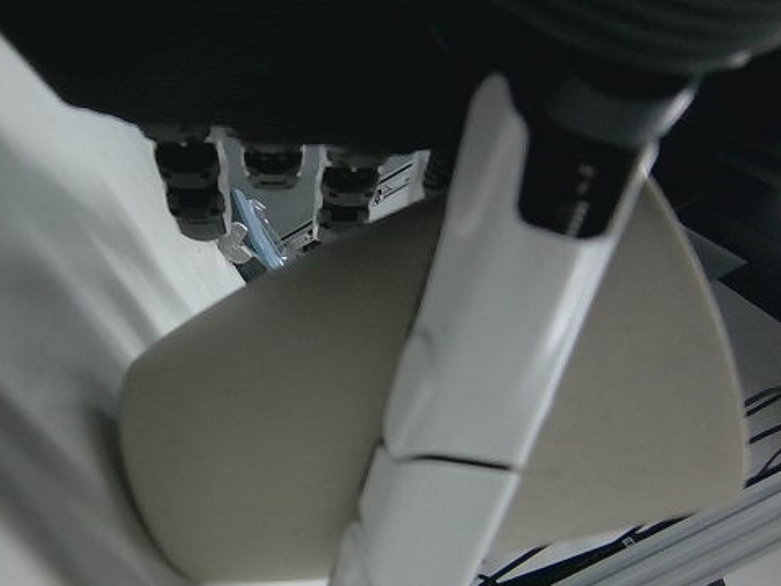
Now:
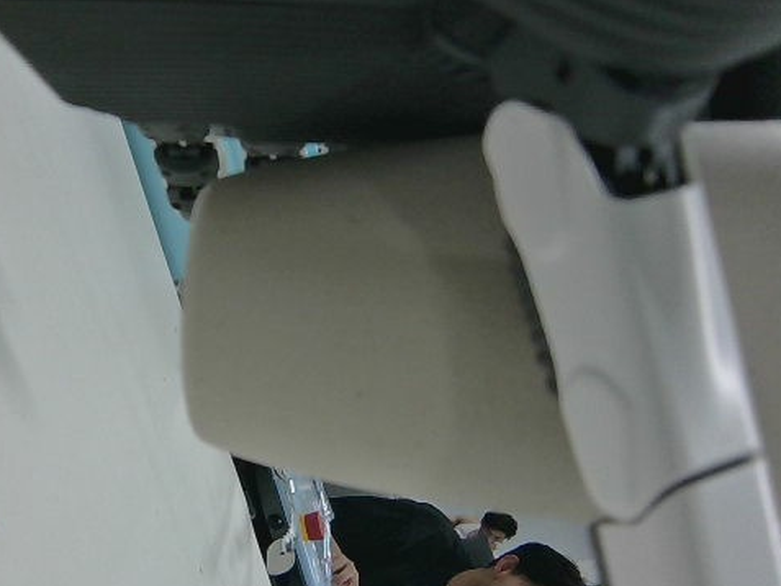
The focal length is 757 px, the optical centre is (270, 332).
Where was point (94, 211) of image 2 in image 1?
hidden
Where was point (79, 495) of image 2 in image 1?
hidden
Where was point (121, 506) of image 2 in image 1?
hidden
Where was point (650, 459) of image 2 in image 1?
moved
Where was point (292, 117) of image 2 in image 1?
on the gripper
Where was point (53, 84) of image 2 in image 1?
on the gripper
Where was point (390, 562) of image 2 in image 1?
hidden
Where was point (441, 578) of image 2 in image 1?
hidden
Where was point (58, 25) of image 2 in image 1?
on the gripper
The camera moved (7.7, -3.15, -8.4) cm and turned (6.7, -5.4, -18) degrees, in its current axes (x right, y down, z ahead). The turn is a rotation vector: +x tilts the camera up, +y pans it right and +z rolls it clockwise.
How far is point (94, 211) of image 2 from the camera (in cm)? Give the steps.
Match in image 1: hidden, so can't triangulate
Depth by eye ≈ 43.6 cm
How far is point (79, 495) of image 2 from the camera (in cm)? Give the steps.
Match in image 1: hidden, so can't triangulate
Depth by eye ≈ 34.3 cm
